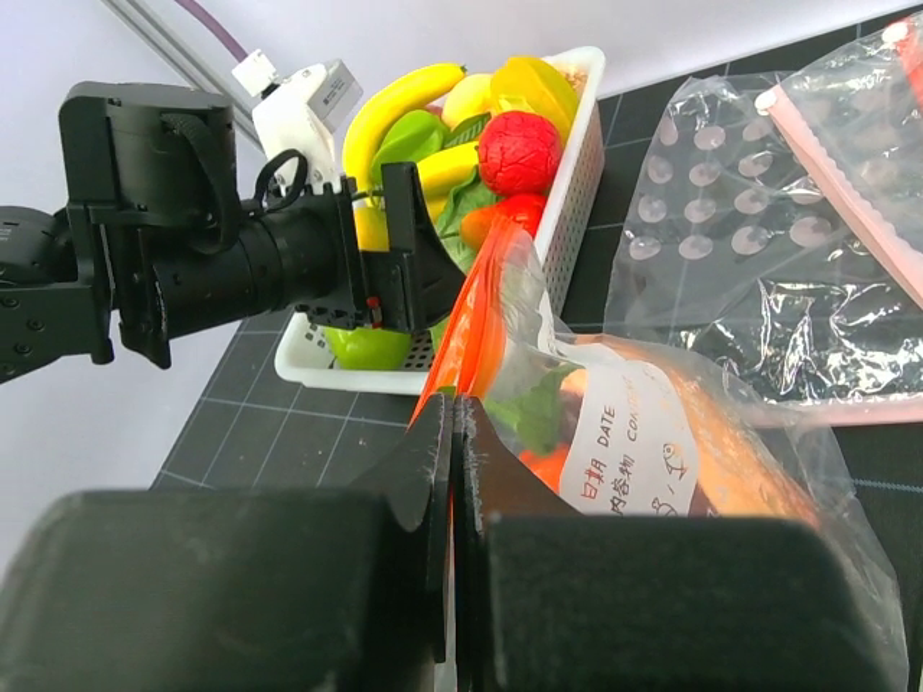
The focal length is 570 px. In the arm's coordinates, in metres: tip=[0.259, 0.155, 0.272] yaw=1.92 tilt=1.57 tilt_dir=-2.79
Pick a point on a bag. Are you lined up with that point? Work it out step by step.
Bag: pixel (629, 426)
Where the gripper would land if lowered straight down: (713, 623)
Offset right in the image ≈ 0.034 m (measured parallel to the ground, though from here the point appears left of the landing spot)
Offset up in the image ≈ 0.006 m
Image right, in the arm's axes = (cos(yaw), sin(yaw)) = (cos(1.92), sin(1.92)) = (-0.342, 0.940)
Image up, in the arm's axes = (-sin(yaw), cos(yaw)) = (-0.940, -0.342)
Move = offset right * image right + offset up * image up = 0.034 * (-0.342, 0.940) + 0.006 * (-0.940, -0.342) = (-0.017, 0.030) m
Goal = tip + move = (0.259, 0.155) + (-0.017, 0.030) = (0.242, 0.185) m
Length of the move = sqrt((-0.017)^2 + 0.030^2) = 0.034 m
Lined up (within 0.02 m)? 0.034 >= 0.02, so no
